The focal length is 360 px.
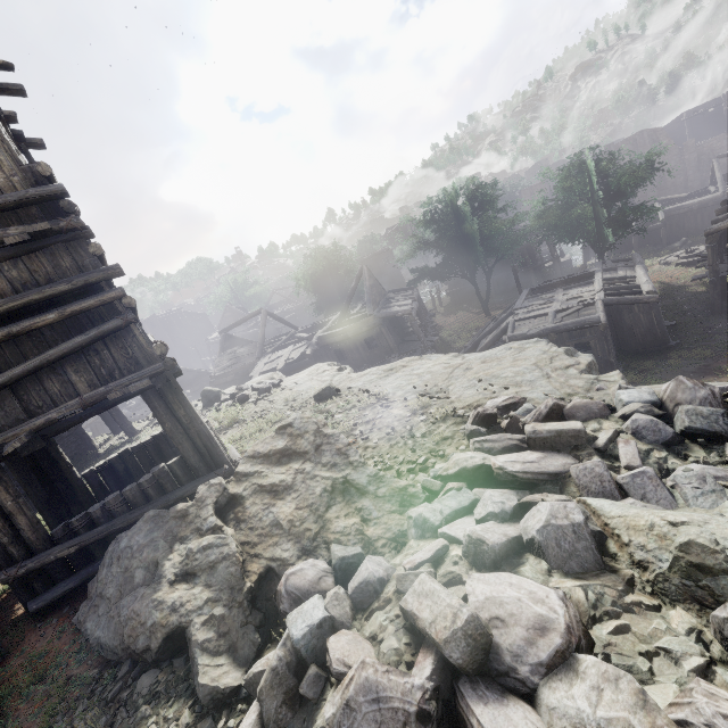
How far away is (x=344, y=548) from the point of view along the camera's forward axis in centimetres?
411

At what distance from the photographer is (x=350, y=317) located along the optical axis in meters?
27.5

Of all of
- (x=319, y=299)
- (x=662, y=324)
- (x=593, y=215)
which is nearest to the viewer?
(x=662, y=324)

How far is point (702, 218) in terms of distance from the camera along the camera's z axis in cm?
3572

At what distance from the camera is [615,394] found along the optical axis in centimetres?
511

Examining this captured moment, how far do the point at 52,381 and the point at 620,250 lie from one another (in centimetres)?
4964

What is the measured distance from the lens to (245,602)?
4062mm

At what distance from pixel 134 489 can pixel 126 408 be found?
3376 cm

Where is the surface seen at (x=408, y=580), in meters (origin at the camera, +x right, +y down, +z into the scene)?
(0.41, 1.96, 3.30)

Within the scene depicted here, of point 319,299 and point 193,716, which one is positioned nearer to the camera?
point 193,716

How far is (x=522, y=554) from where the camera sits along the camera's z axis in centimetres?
327

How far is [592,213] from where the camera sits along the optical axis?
28.8m

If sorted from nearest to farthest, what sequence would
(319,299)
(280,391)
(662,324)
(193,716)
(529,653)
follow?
(529,653) → (193,716) → (280,391) → (662,324) → (319,299)

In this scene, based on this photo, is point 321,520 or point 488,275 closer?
point 321,520

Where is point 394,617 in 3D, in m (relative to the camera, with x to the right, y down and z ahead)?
(0.26, 2.16, 3.10)

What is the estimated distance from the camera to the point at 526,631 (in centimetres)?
244

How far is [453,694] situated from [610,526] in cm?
193

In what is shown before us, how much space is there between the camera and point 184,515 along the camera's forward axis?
5473 mm

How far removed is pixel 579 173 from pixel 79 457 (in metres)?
36.2

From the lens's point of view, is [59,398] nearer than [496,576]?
No

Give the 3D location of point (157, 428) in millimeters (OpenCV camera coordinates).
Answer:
(-9155, 2850, 16141)

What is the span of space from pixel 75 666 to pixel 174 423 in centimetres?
371

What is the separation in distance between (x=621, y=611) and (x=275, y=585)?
11.2ft
